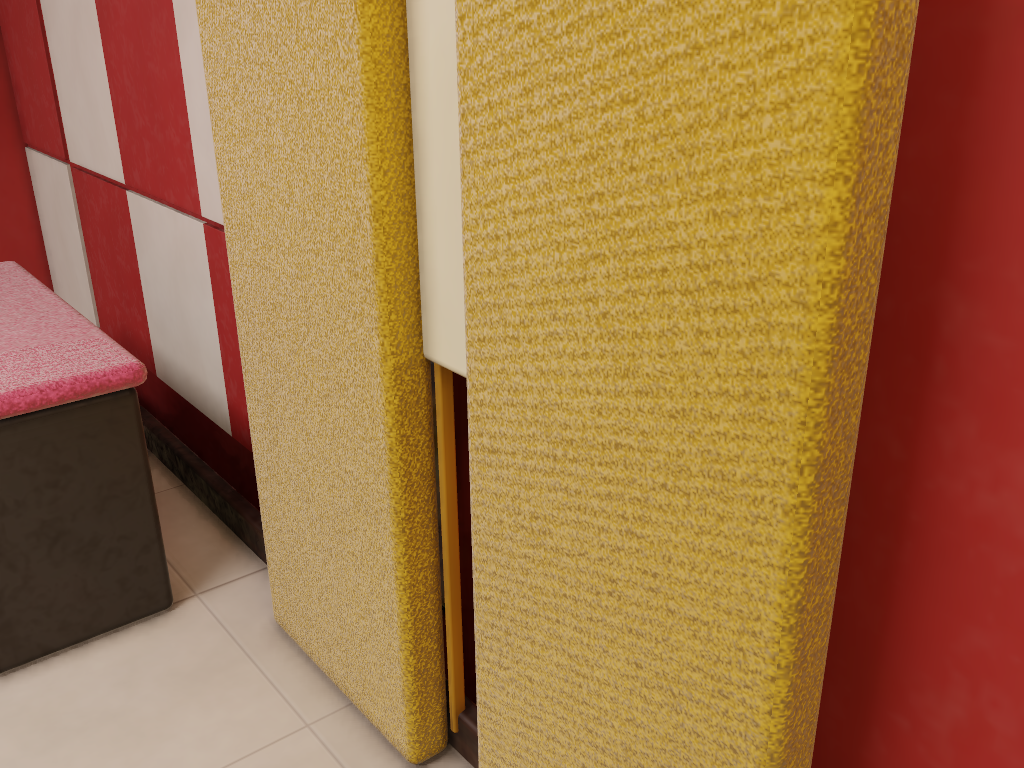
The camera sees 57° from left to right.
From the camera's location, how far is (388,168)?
118.0cm

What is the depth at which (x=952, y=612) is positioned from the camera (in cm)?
87.9

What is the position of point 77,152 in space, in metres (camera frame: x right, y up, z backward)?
(-1.260, 0.671, -2.746)

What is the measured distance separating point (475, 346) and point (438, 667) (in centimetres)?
64.7

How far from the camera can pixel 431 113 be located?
1.144m

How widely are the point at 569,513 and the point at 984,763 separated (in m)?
0.460

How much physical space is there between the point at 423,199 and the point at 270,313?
442 mm

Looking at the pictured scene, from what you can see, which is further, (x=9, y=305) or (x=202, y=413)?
(x=202, y=413)

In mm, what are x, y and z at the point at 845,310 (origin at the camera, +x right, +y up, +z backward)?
(253, 56, -719)

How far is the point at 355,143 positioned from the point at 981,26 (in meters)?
0.720

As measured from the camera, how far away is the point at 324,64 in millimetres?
1197

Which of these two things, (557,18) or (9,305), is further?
(9,305)

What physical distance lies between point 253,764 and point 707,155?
127.8 cm

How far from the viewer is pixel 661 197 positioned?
2.648 feet

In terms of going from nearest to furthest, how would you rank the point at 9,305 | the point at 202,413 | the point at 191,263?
the point at 9,305 < the point at 191,263 < the point at 202,413

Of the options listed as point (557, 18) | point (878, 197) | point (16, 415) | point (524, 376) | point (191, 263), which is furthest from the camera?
point (191, 263)

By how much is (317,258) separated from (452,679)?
0.692 m

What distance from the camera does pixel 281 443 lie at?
162.9 cm

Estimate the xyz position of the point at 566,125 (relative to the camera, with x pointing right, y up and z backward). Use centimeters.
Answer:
(5.1, 24.0, -87.7)

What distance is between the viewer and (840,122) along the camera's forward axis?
2.173 feet

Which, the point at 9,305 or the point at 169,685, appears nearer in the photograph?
the point at 169,685

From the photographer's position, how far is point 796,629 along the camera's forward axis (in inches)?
32.49

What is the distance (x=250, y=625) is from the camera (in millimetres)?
1903
